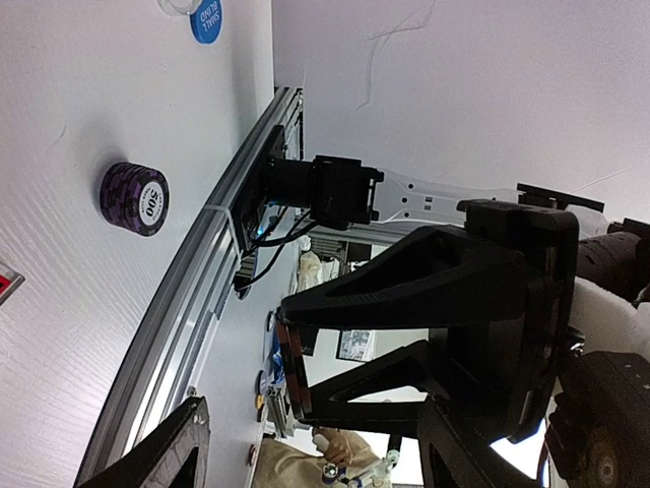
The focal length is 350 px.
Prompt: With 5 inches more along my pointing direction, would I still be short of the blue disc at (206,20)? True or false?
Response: True.

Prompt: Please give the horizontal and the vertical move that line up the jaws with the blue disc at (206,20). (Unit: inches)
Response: 4 left and 6 up

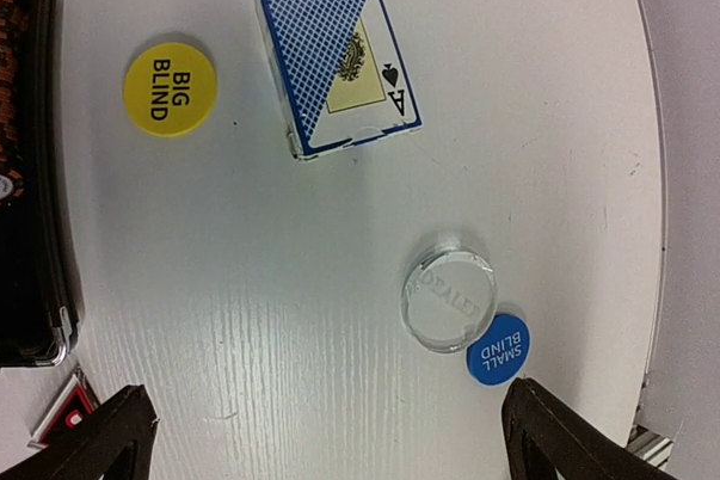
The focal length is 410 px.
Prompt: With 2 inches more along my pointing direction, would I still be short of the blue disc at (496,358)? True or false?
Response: True.

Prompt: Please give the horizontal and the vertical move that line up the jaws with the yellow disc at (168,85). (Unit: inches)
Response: 3 left and 2 up

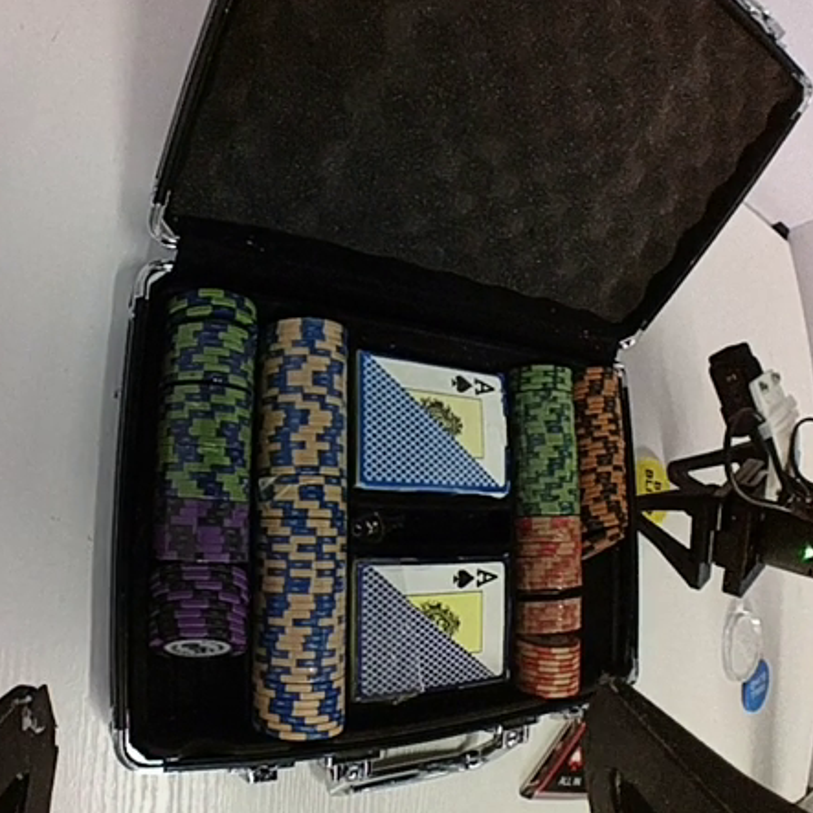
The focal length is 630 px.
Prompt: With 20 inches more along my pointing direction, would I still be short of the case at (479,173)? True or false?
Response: False.

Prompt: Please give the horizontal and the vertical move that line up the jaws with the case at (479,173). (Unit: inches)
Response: 3 right and 3 up

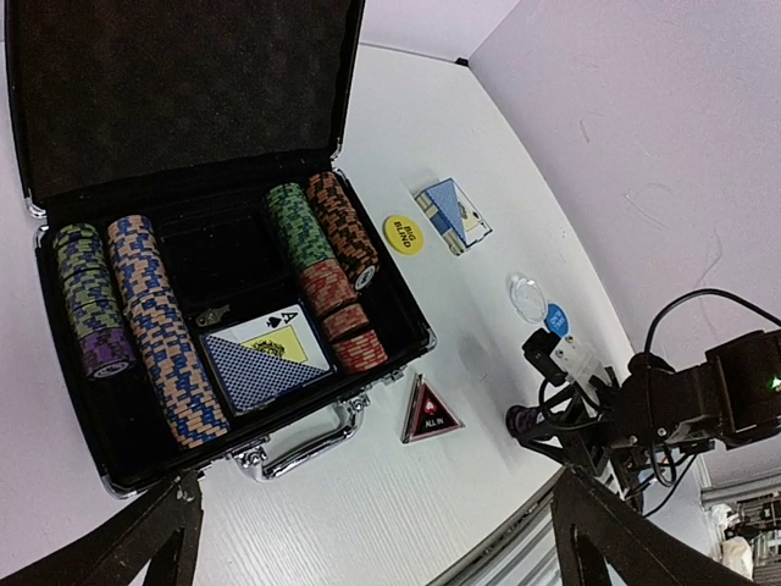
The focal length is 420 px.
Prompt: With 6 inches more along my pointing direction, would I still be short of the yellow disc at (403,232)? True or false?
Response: True.

